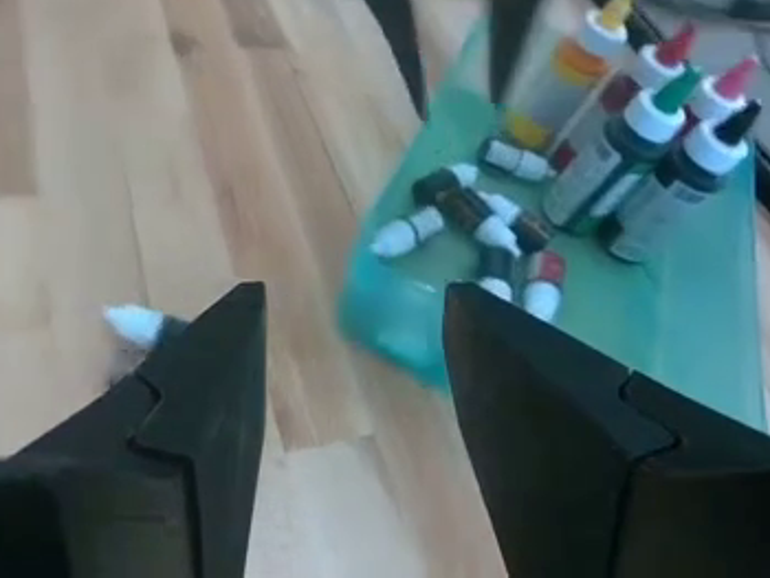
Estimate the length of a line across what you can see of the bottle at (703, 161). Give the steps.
Physical size ≈ 11.5 cm
Endpoints: (611, 254), (760, 105)
Size in the image = sqrt((760 - 611)^2 + (254 - 105)^2) = 211 px
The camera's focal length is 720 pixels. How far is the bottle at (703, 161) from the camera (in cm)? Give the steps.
Depth = focal length * physical size / size in the image = 720 * 11.5 / 211 = 39.2 cm
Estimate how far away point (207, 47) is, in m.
0.463
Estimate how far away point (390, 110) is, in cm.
46.8
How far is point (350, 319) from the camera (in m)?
0.340
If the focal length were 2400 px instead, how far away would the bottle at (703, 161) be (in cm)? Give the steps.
Depth = focal length * physical size / size in the image = 2400 * 11.5 / 211 = 130.8 cm
